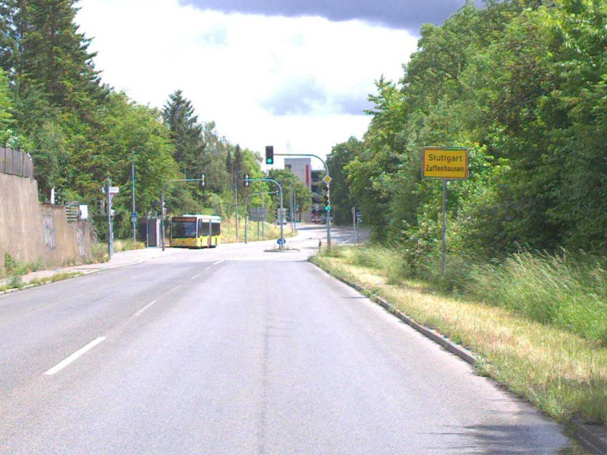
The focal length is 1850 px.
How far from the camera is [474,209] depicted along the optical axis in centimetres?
4849

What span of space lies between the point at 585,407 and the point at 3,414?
14.7 feet

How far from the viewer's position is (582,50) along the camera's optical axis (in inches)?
1454

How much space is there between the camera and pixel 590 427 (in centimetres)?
1336

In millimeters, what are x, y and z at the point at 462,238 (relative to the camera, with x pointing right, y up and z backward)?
(3856, -264, -44907)

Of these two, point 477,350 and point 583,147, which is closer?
point 477,350

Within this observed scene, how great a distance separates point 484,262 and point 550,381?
22.8 metres

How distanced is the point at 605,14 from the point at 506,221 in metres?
6.29

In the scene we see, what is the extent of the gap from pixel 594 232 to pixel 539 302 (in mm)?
7691

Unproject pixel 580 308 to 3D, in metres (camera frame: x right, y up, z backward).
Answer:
(3.86, -1.12, -25.78)

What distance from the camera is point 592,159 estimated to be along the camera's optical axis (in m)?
35.9

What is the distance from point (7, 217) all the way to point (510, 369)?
141ft

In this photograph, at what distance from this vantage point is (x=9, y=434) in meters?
13.0

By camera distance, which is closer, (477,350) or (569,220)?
(477,350)

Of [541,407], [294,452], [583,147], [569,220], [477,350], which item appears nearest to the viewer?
[294,452]

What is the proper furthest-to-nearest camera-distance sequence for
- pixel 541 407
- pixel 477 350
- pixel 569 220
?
pixel 569 220 → pixel 477 350 → pixel 541 407

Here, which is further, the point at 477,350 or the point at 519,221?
the point at 519,221

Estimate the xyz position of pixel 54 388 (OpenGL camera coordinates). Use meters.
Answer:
(-2.22, -1.43, -16.51)

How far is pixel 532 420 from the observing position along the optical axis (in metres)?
14.2

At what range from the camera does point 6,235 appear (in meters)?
58.5

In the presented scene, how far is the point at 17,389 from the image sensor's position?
16414 millimetres

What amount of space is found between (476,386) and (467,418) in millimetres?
2749

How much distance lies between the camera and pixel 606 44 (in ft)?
122
